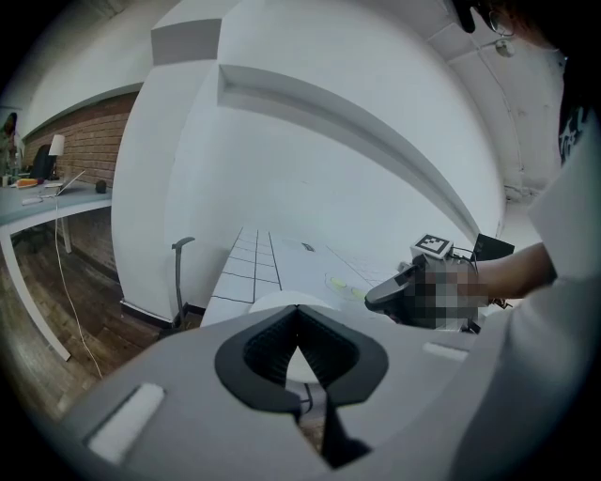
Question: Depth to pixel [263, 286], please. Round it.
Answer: That's 25 centimetres.

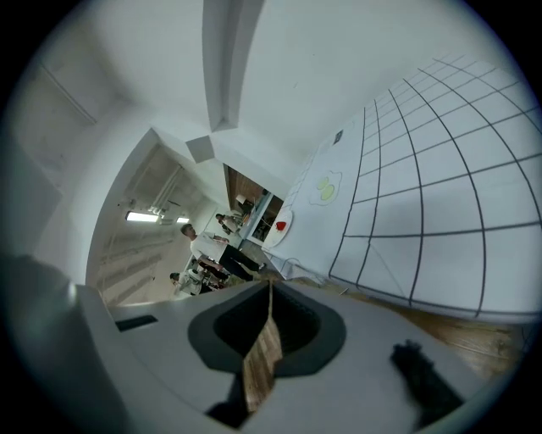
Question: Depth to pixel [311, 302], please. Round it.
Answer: That's 7 centimetres.

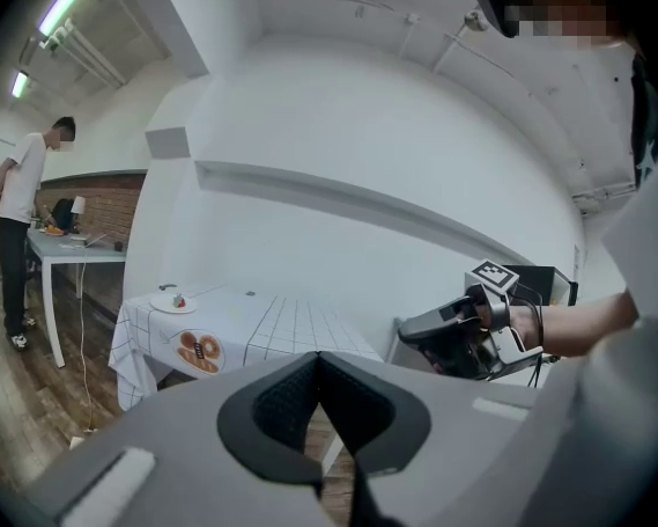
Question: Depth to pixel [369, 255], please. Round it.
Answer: That's 112 centimetres.

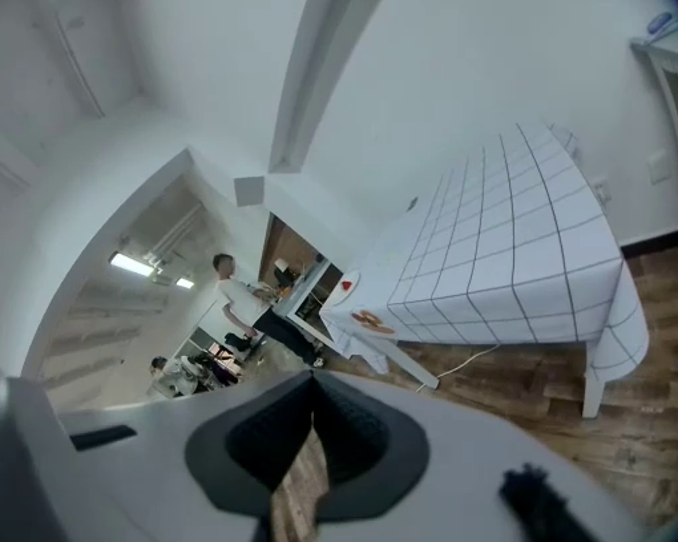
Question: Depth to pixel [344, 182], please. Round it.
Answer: That's 114 centimetres.

